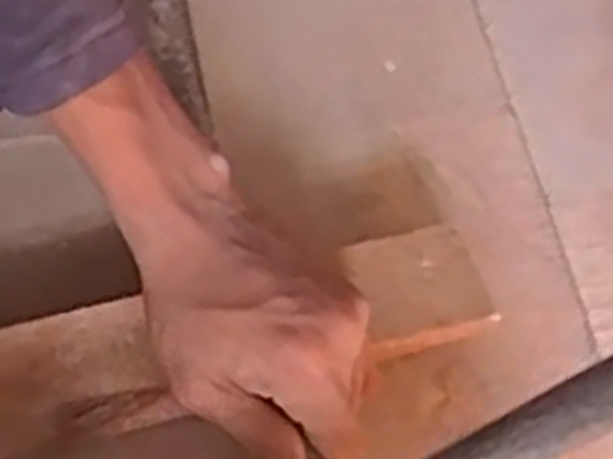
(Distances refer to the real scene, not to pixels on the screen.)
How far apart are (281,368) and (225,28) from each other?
0.251 m

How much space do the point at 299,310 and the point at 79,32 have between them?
0.126 meters

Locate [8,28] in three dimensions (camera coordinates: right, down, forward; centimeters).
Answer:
(-10.3, -7.0, 40.3)

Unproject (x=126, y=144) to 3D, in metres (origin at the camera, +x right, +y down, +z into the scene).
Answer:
(-0.066, -0.031, 0.426)

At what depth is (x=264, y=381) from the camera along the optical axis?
42.0 centimetres

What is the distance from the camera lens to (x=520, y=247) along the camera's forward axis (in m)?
0.558

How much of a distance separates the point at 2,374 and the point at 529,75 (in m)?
0.312

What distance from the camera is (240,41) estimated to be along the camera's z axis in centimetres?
60.9

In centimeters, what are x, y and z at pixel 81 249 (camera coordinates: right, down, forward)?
(-10.5, 0.9, 54.6)

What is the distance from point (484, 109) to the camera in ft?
1.977

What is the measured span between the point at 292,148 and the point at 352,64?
0.207 ft

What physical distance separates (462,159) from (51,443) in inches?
9.50

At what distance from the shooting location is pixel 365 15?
62.3cm

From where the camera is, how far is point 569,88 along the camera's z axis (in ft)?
2.029

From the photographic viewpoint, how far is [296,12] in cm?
62.0

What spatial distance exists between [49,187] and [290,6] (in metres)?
0.167

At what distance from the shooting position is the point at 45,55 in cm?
40.7

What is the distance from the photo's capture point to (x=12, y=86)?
16.68 inches
